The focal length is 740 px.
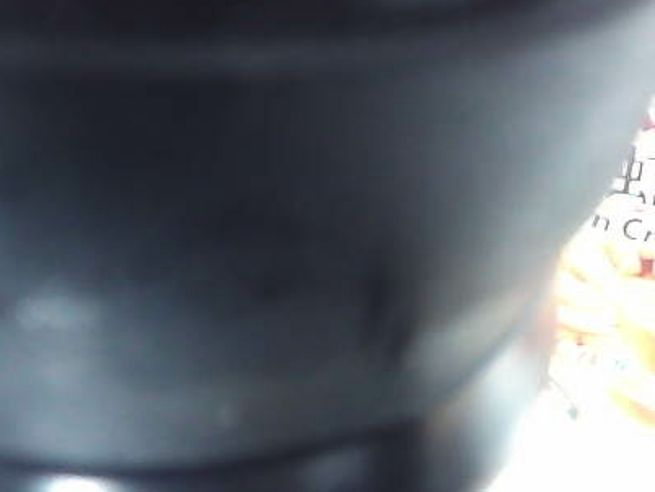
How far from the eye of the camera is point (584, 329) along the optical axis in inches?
8.05

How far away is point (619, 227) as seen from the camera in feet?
0.627

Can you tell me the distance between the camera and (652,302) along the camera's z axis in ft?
0.628

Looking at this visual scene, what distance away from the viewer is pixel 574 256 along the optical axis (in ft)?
0.657
